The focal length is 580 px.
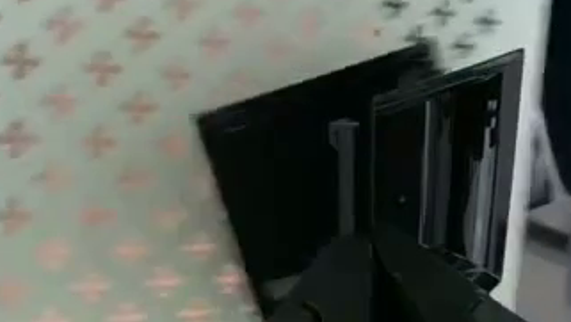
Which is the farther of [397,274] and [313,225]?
[313,225]

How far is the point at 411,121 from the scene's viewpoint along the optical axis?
0.133 metres

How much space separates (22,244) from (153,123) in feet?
0.123

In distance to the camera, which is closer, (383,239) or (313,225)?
(383,239)

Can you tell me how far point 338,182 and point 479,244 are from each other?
0.135ft

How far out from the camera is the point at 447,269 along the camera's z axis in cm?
8.3

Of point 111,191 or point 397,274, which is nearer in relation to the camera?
point 397,274

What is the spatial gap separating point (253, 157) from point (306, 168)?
0.013m

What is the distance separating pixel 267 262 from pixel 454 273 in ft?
0.218

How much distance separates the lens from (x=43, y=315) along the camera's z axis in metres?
0.127

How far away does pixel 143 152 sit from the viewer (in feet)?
0.430

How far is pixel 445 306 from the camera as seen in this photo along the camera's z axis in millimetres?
71

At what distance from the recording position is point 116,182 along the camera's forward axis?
0.426ft

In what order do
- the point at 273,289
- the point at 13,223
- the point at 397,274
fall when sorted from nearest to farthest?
the point at 397,274
the point at 13,223
the point at 273,289

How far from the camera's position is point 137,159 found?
0.131 metres

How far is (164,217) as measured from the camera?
135 mm

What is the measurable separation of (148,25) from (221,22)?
17mm

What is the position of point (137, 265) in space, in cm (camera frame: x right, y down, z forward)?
(-3.4, 2.4, 13.4)

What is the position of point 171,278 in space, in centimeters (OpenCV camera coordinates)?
(-2.7, 2.8, 13.7)

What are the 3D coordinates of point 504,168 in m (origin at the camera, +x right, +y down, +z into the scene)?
(0.055, 0.002, 0.143)

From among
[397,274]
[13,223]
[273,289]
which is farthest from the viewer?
[273,289]

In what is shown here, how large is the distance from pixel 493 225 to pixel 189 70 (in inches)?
3.33

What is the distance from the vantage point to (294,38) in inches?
5.60
